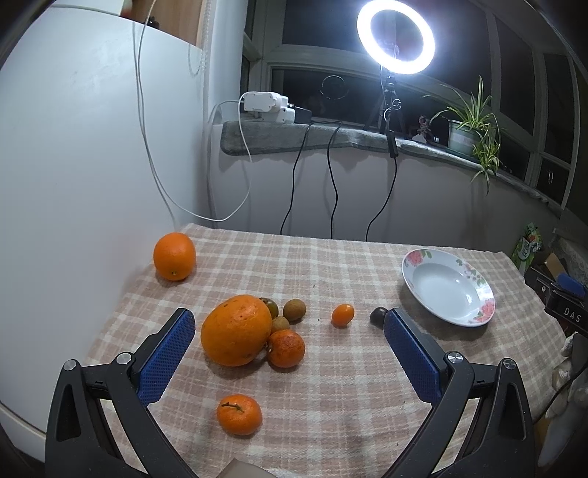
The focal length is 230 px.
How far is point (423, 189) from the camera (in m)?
0.537
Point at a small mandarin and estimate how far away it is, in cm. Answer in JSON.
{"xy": [285, 349], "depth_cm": 19.3}
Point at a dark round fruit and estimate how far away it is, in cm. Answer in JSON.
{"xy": [378, 317], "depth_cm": 25.1}
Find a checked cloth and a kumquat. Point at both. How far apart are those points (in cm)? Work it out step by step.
Checked cloth: pixel (330, 264), depth ≈ 35.8 cm
Kumquat: pixel (342, 315), depth ≈ 24.7 cm
Offset in the image plane ≈ 5.0 cm
Depth offset = 35.8 − 24.7 = 11.1 cm
Total distance = √(offset in the image plane² + depth offset²) = √(5.0² + 11.1²) = 12.2 cm
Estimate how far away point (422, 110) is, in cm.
99.1
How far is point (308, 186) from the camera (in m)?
0.559
